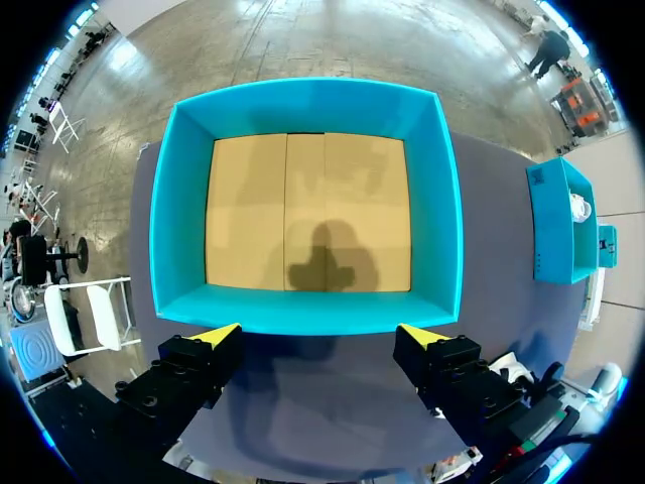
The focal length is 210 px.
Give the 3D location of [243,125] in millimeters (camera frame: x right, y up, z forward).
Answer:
(-130, 205, 301)

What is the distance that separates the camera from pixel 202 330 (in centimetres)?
33.8

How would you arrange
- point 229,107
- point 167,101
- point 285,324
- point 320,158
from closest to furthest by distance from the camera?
point 285,324 < point 229,107 < point 320,158 < point 167,101

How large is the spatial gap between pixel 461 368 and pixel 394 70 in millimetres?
1792

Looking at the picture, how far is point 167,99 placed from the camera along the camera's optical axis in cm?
109.0

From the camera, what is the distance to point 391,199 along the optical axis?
33.7 centimetres

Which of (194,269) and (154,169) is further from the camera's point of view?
(154,169)

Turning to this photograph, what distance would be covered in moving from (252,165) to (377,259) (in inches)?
10.40

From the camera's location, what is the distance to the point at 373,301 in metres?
0.28

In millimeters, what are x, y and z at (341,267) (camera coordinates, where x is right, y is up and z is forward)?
(33, -33, 337)

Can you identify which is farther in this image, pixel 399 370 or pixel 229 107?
pixel 399 370

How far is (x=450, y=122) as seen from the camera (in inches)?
43.43

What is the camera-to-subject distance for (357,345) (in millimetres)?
343

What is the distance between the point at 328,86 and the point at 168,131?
8.74 inches

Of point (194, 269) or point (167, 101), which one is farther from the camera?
point (167, 101)

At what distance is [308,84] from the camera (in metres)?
0.21

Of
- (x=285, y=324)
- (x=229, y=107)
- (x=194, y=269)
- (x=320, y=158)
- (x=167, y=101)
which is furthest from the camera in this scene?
(x=167, y=101)

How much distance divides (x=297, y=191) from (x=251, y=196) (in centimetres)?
7.9

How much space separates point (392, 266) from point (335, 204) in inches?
5.47

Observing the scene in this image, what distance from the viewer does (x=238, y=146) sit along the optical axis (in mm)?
336

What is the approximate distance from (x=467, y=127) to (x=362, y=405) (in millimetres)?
1733

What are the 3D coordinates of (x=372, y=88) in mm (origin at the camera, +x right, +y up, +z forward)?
(66, 203, 211)

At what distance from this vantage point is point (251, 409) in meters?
0.34
